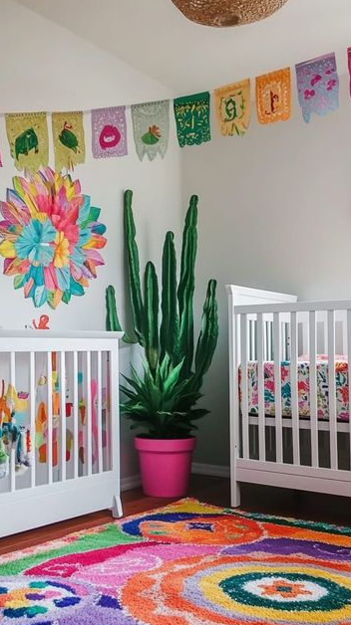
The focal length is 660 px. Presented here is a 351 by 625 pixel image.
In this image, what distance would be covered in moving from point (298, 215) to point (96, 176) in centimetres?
100

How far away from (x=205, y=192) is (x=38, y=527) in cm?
201

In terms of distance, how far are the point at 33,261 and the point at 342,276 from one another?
142 cm

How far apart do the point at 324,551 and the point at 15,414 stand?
1.10 m

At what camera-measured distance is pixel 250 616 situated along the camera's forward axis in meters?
1.45

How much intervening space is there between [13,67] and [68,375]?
1.26m

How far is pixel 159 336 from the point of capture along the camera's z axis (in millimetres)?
3105

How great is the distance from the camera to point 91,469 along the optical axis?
7.91 feet

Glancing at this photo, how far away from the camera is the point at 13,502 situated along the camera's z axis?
2089 mm

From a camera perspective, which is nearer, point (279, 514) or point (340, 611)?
point (340, 611)

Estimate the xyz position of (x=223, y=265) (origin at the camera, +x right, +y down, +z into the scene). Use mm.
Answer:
(254, -248, 3463)

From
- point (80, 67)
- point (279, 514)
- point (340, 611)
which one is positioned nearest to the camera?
point (340, 611)

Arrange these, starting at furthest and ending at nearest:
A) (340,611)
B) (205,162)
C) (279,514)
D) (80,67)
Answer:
1. (205,162)
2. (80,67)
3. (279,514)
4. (340,611)

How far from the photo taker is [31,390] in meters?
2.18

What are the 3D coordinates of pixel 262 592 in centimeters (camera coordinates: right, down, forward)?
(22, 69, 160)

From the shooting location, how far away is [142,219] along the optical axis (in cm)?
330

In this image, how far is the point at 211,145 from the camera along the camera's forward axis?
3548 mm

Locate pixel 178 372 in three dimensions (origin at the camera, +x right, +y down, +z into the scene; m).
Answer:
(0.02, 0.27, 2.90)

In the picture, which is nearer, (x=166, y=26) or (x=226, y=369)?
(x=166, y=26)

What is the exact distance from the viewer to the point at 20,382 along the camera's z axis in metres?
2.48

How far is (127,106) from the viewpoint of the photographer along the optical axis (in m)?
2.51

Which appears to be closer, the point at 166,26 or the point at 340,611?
the point at 340,611

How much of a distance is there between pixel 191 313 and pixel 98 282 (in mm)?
478
